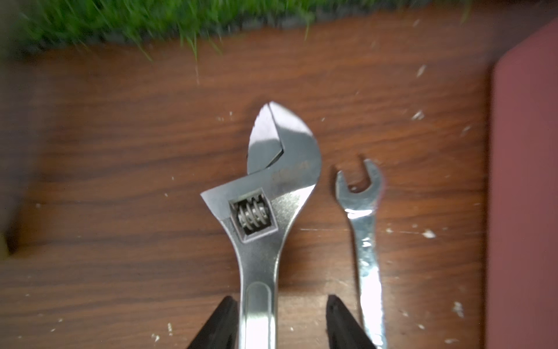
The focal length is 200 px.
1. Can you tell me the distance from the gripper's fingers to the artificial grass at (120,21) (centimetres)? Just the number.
16
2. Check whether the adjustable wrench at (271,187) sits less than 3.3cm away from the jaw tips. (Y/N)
N.
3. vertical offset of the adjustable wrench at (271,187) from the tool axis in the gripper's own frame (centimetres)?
4 up
